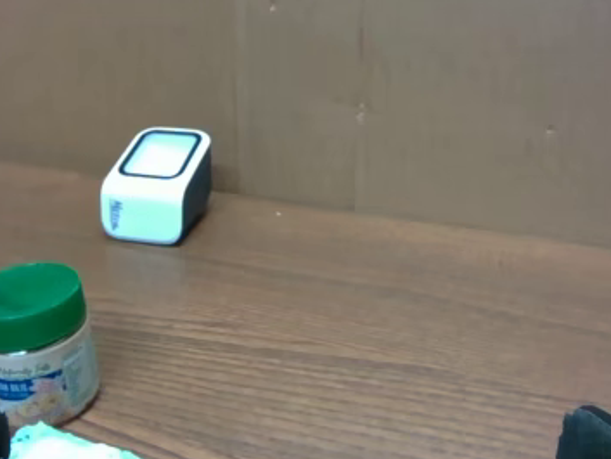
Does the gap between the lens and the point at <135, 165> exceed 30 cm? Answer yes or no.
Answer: yes
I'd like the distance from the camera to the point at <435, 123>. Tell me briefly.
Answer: Looks like 59.1 cm.
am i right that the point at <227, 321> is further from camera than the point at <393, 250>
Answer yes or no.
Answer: no
